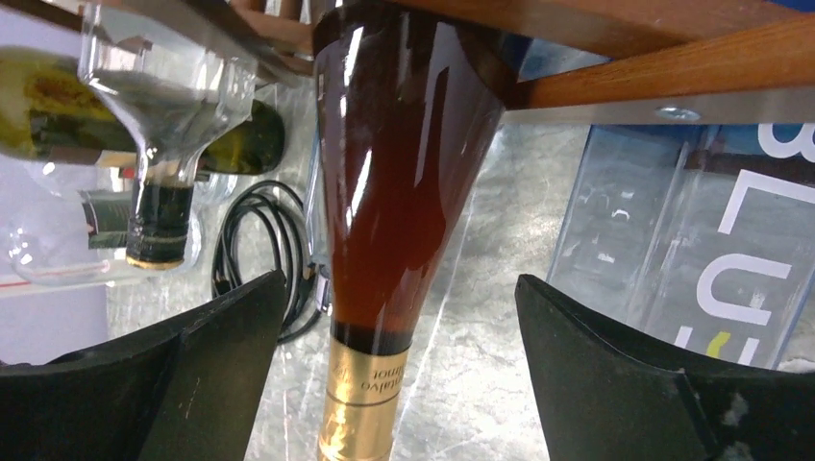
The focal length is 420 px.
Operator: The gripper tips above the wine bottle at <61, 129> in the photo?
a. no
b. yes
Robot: a. no
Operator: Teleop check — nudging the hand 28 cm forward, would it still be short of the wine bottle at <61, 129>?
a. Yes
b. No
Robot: b. No
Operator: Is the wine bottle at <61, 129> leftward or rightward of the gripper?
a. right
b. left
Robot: b. left
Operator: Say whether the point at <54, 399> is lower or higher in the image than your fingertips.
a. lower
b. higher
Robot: a. lower
